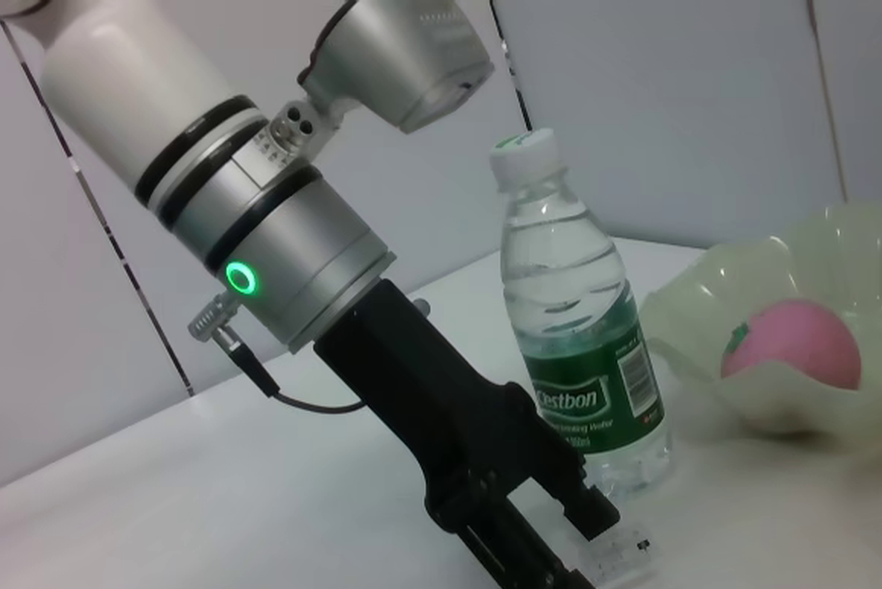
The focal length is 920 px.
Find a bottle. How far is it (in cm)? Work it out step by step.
Pixel: (575, 320)
Edges: (518, 137), (629, 492)
Size in the image = sqrt((629 - 518)^2 + (492 - 137)^2) = 372 px
Physical size: about 17.9 cm
Depth = focal length * physical size / size in the image = 920 * 17.9 / 372 = 44.3 cm
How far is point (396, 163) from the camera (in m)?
0.876
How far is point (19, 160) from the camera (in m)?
0.733
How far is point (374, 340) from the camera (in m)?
0.330
